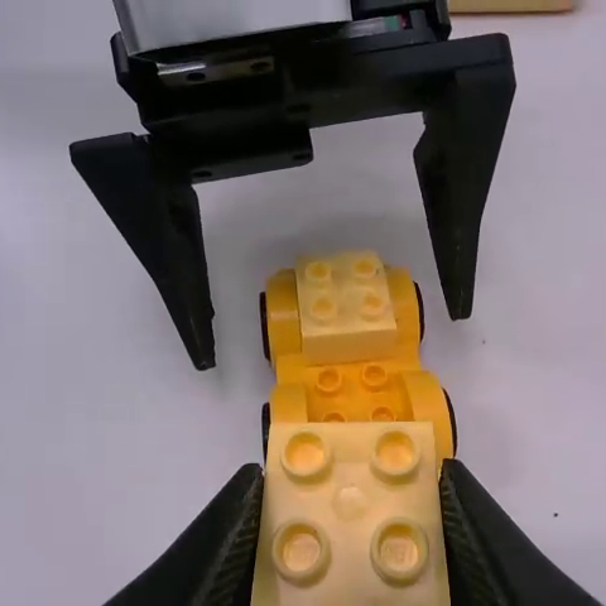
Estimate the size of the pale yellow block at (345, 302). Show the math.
Real size ≈ 3.8 cm
Edge pixels: (341, 254), (351, 361)
Size in pixels = √((351 − 341)² + (361 − 254)²) = 107 px
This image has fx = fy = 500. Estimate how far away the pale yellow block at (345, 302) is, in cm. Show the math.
Distance = focal length × real size / size in pixels = 500 × 3.8 / 107 = 17.8 cm
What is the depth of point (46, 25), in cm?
37.3
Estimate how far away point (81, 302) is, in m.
0.213
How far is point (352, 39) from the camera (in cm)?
14.2
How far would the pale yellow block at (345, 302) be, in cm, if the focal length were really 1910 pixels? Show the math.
Distance = focal length × real size / size in pixels = 1910 × 3.8 / 107 = 67.8 cm
